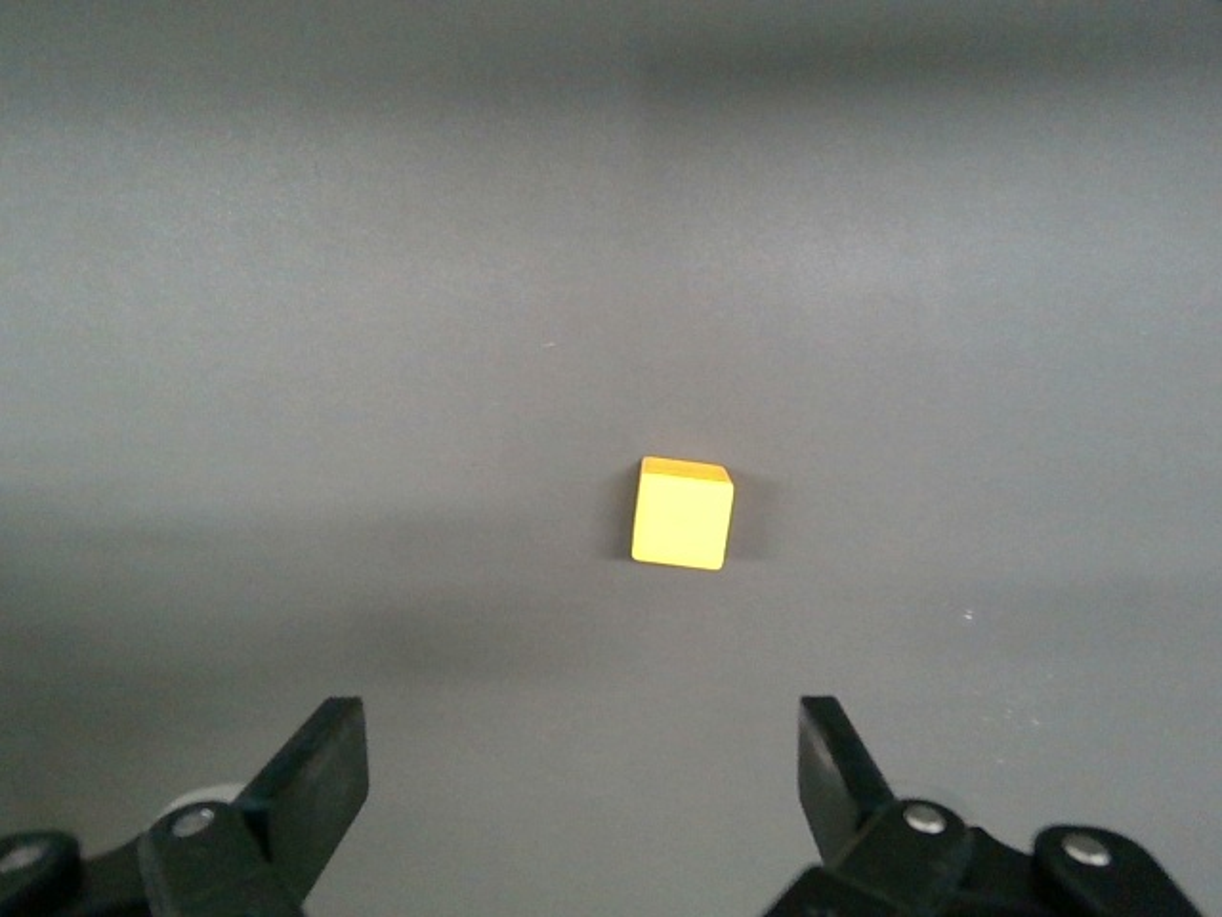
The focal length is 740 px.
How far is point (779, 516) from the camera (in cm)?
45.2
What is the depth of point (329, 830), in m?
0.13
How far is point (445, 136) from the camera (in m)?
0.42
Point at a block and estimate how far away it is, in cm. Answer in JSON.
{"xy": [684, 497], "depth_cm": 40.1}
